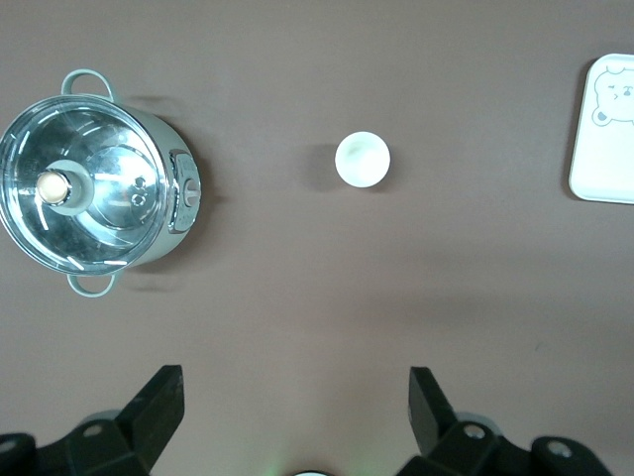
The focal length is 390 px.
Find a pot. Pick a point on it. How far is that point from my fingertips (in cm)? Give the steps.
Where the fingertips would meet: pixel (296, 387), depth ≈ 16.4 cm
Pot: pixel (75, 180), depth ≈ 46.5 cm
Ahead = object depth - fingertip depth = 46.5 - 16.4 = 30.1 cm
Right of the fingertips ≈ -28.8 cm
Down from the fingertips ≈ -13.7 cm
Total distance = √(ahead² + right² + down²) = √(30.1² + (-28.8)² + (-13.7)²) = 43.9 cm
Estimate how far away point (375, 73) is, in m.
0.604
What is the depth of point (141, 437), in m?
0.118
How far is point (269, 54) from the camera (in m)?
0.606
